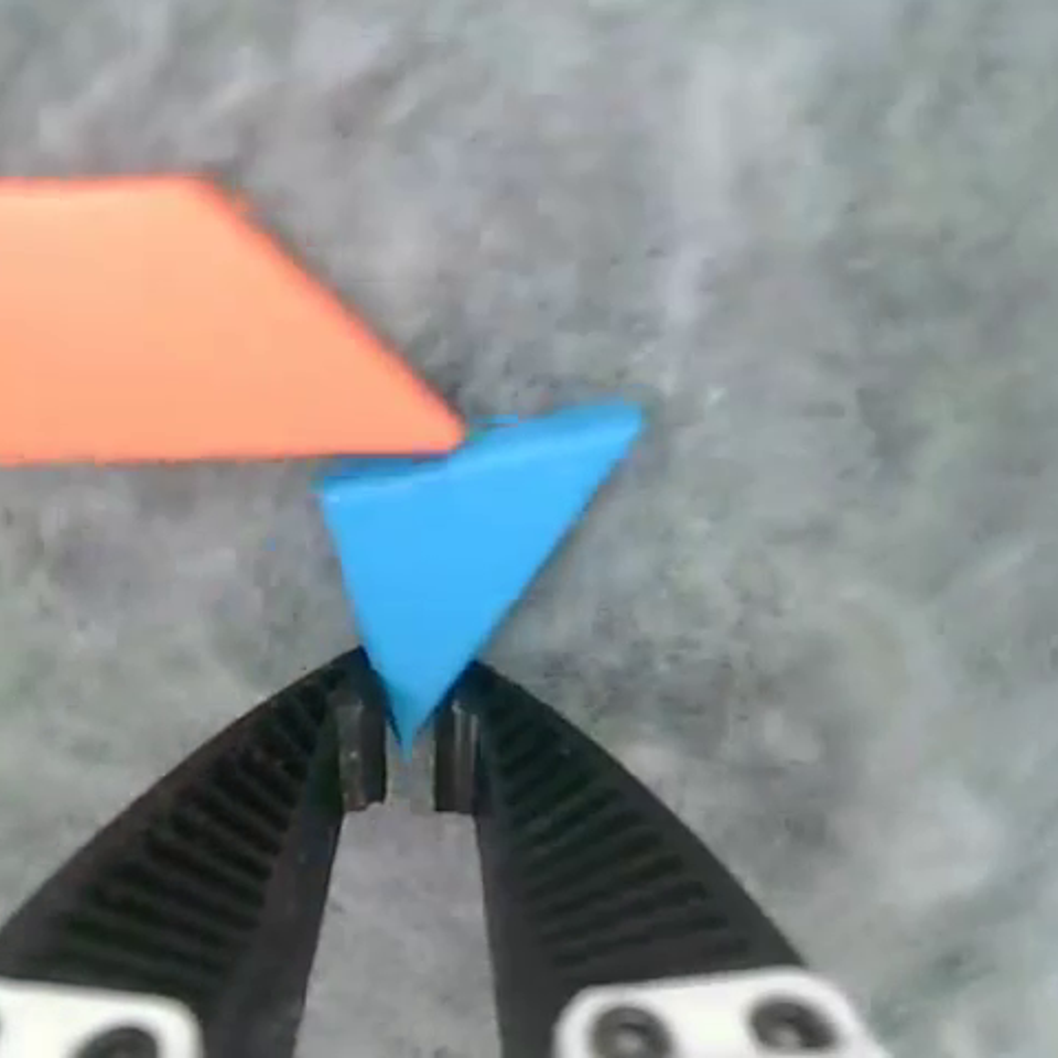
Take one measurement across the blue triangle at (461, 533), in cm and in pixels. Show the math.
Actual size ~ 2.3 cm
Opposite edges: (363, 461), (528, 583)
Size in the image = sqrt((528 - 363)**2 + (583 - 461)**2) = 205 px
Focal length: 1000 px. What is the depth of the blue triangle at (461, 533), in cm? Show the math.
Distance = focal length * actual size / size in the image = 1000 * 2.3 / 205 = 11.2 cm
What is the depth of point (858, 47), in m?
0.100
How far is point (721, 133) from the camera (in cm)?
10.3
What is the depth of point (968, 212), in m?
0.109
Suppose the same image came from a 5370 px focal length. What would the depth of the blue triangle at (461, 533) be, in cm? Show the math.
Distance = focal length * actual size / size in the image = 5370 * 2.3 / 205 = 60.2 cm
